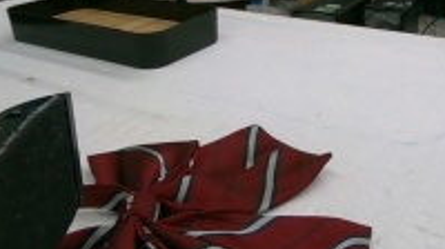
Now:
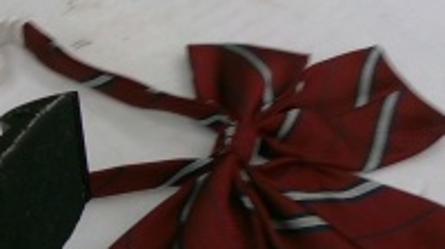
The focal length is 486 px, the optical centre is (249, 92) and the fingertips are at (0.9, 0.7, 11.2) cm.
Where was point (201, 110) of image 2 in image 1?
[102, 193]
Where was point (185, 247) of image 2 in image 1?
out of view
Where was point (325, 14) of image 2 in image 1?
[211, 116]
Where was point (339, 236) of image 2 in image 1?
out of view
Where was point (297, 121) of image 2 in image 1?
[191, 184]
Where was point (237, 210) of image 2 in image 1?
out of view
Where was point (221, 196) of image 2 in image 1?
[126, 247]
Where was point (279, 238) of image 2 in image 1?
out of view
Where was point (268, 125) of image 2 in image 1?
[165, 192]
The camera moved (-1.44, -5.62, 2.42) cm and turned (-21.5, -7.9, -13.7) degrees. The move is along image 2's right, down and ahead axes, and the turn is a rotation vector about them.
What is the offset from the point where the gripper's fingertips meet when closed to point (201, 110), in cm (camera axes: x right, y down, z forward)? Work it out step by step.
Match in image 1: (102, 193)
Lens distortion: small
With the camera's turn undone = (102, 193) rotated by (21.5, 7.9, 13.7) degrees = (175, -19)
Disparity in y = -19 - 110 = -129 px
Pixels from centre = -19 - 92 = -111 px
Depth = (focal length * move down - pixels from centre * move ahead) / disparity = (486 * (-5.62) - (-111) * 2.42) / (-129) = (-2731.32 - (-268.62)) / (-129) = -2462.7 / (-129) = 19.1 cm
Right of the camera = (x - centre x) * depth / focal length = (201 - 249) * 19.1 / 486 = -1.9 cm
Down from the camera = (y - centre y) * depth / focal length = (110 - 92) * 19.1 / 486 = 0.7 cm
Offset = (right, down, depth) - fingertips = (-1.9, 0.7, 19.1) - (0.9, 0.7, 11.2) = (-2.8, 0.0, 7.9) cm
Between the fingers? no
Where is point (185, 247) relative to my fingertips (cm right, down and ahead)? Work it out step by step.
Match in image 1: out of view, so can't triangulate
Depth ~ 14.8 cm
Right of the camera = (x - centre x) * depth / focal length = (185 - 249) * 14.8 / 486 = -1.9 cm
Down from the camera = (y - centre y) * depth / focal length = (247 - 92) * 14.8 / 486 = 4.7 cm
Offset = (right, down, depth) - fingertips = (-1.9, 4.7, 14.8) - (0.9, 0.7, 11.2) = (-2.8, 4.0, 3.6) cm
Between the fingers? no
